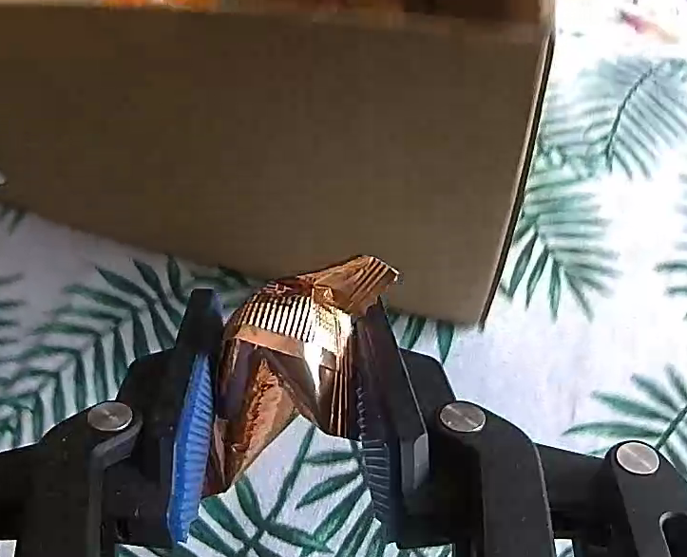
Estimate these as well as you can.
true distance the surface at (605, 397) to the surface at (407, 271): 3.4 in
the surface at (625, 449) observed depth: 2.9 in
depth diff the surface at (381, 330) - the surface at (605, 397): -3.3 in
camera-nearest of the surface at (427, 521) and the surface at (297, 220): The surface at (427, 521)
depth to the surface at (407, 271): 7.6 in
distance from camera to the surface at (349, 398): 4.2 in
